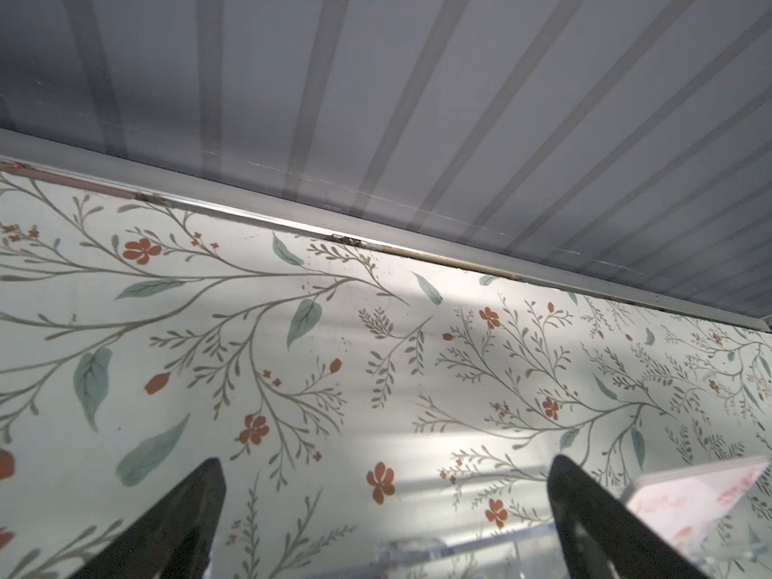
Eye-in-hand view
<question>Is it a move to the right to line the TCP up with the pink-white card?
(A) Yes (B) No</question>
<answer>A</answer>
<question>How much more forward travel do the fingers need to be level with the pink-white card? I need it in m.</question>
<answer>0.012 m.</answer>
